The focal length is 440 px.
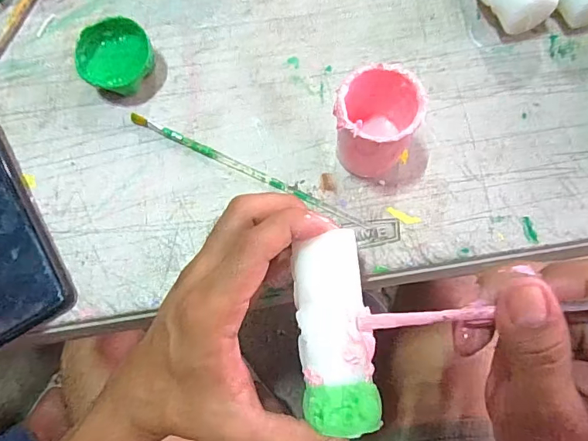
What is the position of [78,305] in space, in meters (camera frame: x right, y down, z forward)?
(-0.144, 0.056, 0.291)

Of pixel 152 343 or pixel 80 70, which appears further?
pixel 80 70

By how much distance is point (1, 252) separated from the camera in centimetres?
29.0

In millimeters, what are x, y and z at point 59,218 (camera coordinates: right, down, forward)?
(-165, -1, 308)

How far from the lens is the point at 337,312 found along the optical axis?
0.228m

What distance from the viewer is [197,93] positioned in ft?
1.091

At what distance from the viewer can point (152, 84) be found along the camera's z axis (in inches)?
13.18

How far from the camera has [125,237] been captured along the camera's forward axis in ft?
0.991

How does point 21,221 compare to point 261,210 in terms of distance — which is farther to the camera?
point 21,221

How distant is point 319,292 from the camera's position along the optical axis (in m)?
0.231

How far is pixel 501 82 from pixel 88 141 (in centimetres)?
30.9

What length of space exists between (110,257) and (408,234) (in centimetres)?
20.4

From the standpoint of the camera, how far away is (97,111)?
33.1 centimetres

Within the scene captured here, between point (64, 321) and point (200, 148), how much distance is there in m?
0.148

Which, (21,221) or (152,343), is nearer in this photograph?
(152,343)

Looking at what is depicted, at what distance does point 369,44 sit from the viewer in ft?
1.108

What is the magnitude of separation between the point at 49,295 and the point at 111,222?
0.060 metres

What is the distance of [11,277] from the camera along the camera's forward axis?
285mm

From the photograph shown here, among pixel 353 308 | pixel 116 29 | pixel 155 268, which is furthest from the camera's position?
pixel 116 29

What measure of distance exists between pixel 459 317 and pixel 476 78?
205 millimetres

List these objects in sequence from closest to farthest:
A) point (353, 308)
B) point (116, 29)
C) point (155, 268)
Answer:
point (353, 308), point (155, 268), point (116, 29)

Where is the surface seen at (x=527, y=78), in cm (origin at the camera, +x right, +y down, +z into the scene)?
(17.2, -10.5, 32.3)

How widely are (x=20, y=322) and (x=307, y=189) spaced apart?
0.205 m
